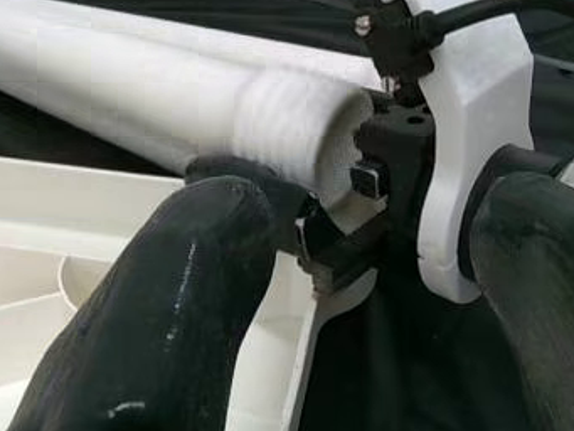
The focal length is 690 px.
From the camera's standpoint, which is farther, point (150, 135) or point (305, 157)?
point (150, 135)

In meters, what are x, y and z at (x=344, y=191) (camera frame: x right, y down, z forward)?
(0.019, -0.009, 0.229)

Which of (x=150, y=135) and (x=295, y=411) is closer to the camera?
(x=295, y=411)

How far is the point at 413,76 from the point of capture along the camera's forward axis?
188mm

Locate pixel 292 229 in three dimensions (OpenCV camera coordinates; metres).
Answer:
(0.002, 0.004, 0.216)

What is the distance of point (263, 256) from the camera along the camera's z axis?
9.5 cm

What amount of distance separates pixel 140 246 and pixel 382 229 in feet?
0.52

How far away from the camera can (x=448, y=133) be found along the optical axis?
0.19m

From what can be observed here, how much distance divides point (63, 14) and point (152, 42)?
77 mm

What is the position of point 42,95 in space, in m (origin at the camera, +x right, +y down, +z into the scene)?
(-0.118, -0.059, 0.330)

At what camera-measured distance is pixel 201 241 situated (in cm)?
7.7

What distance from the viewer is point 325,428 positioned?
0.723 ft

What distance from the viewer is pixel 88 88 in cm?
30.2

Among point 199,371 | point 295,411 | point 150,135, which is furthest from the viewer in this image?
point 150,135

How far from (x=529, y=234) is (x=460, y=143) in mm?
112

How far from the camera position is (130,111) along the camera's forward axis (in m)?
0.29

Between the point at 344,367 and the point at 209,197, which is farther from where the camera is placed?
the point at 344,367

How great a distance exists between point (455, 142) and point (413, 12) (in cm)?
3.8

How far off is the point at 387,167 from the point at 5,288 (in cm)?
13.9

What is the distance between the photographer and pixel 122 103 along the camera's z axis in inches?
11.37

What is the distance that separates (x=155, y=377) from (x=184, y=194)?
34 mm

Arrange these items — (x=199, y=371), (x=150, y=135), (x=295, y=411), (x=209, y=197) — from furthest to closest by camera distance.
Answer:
(x=150, y=135) → (x=295, y=411) → (x=209, y=197) → (x=199, y=371)

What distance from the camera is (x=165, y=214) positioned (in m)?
0.08
